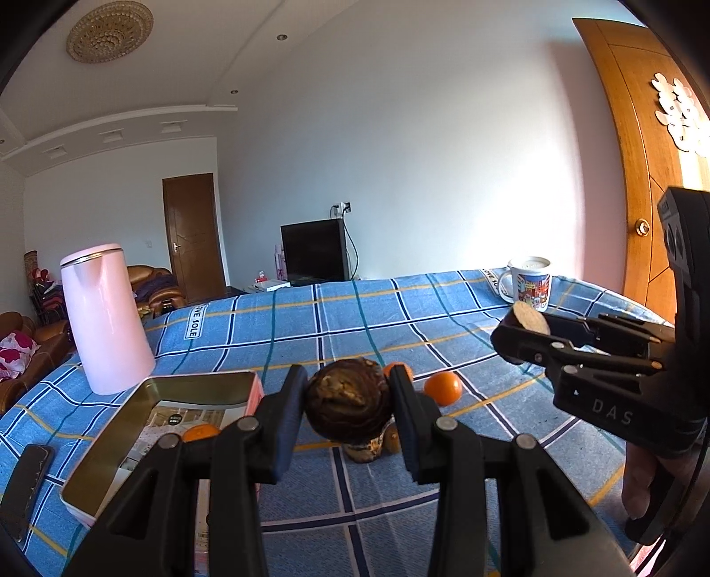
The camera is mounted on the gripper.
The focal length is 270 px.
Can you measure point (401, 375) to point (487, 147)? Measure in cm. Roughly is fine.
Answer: About 137 centimetres, straight-line.
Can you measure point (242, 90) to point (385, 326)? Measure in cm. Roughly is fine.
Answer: About 357 centimetres, straight-line.
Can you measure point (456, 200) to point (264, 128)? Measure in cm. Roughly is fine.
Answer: About 230 centimetres, straight-line.
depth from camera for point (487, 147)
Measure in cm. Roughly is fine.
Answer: Its depth is about 102 centimetres.
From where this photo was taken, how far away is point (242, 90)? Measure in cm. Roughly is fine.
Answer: Estimated at 240 centimetres.
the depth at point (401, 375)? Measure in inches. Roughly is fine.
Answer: Somewhere near 4 inches.
